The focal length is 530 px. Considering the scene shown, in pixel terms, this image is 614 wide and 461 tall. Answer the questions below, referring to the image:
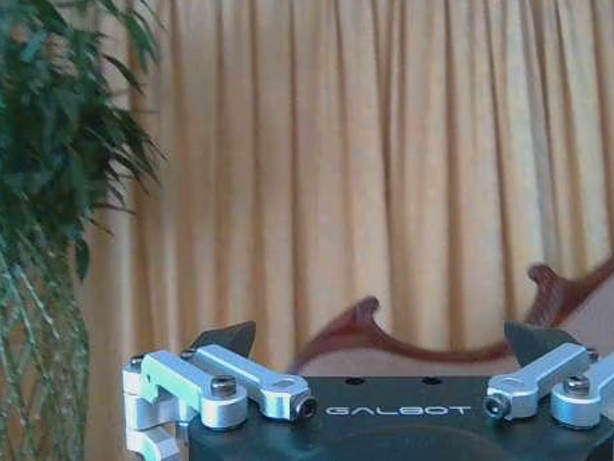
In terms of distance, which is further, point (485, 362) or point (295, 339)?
point (295, 339)

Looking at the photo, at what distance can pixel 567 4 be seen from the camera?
216.8 cm

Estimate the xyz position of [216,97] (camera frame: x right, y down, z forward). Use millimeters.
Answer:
(-391, -583, 2326)

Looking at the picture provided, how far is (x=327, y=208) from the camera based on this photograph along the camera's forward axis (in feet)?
7.442

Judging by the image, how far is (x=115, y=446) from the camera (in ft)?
7.245

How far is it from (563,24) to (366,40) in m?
0.862

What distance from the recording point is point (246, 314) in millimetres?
2271

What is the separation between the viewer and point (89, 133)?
64.57 inches

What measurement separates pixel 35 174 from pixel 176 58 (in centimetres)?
98.7

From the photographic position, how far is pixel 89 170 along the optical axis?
5.400 ft

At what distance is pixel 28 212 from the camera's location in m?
1.645

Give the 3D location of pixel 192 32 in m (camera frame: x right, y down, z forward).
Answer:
(-0.504, -0.875, 2.349)

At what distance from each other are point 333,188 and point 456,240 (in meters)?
0.570

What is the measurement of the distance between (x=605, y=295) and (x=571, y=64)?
43.20 inches

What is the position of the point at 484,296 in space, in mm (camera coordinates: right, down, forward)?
(741, 277, 2160)

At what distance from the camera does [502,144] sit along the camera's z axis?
2163 millimetres

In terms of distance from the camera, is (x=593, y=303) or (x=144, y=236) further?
(x=144, y=236)

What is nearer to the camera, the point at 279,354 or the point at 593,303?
the point at 593,303

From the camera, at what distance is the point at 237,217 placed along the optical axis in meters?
2.302

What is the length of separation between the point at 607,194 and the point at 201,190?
173.7 cm

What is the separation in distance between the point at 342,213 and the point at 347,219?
0.107ft
